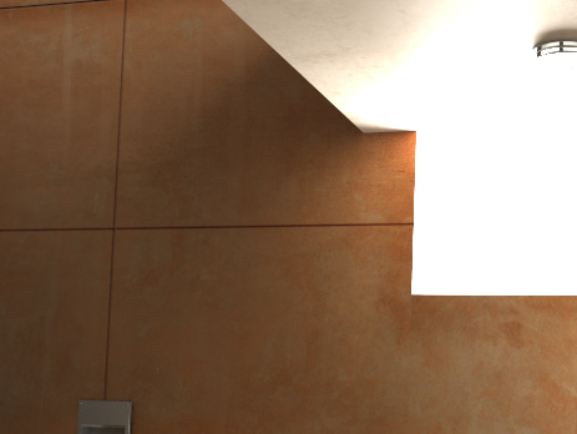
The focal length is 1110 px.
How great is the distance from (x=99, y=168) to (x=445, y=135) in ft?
4.54

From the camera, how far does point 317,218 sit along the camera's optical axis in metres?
4.12

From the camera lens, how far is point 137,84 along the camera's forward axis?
4.48m

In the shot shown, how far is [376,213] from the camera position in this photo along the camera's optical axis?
4049mm

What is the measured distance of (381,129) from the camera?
4.06 m

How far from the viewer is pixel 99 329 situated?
4.35 meters

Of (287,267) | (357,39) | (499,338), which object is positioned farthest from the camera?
(287,267)

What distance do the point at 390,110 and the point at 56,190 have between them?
4.87 ft

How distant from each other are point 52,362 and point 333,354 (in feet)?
3.80

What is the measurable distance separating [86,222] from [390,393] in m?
1.42

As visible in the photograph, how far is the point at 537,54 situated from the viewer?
3.09 meters

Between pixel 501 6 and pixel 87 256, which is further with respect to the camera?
pixel 87 256

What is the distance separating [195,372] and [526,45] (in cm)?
183

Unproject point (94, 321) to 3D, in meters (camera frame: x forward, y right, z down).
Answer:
(4.36, -0.76, 0.41)

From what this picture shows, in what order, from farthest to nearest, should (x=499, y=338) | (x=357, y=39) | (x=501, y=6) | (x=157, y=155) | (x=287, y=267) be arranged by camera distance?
(x=157, y=155), (x=287, y=267), (x=499, y=338), (x=357, y=39), (x=501, y=6)

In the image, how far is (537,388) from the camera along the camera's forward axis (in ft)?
12.3

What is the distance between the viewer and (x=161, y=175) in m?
4.37

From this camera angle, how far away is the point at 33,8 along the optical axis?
470 centimetres

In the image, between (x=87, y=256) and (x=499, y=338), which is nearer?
(x=499, y=338)

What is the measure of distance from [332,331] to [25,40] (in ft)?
5.91

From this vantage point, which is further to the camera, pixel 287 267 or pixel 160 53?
pixel 160 53

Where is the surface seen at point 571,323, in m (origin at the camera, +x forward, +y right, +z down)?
(3.74, 0.97, 0.37)

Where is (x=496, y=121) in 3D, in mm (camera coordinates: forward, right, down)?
(3879, 729, -332)
